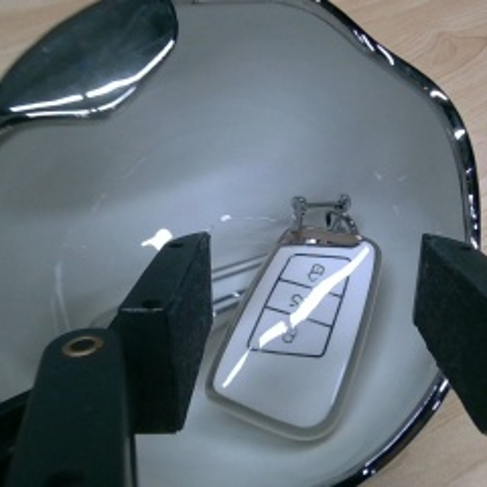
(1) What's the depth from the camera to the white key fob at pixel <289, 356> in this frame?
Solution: 5.1 inches or so.
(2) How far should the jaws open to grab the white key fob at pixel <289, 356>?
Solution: It measures about 1.5 inches.
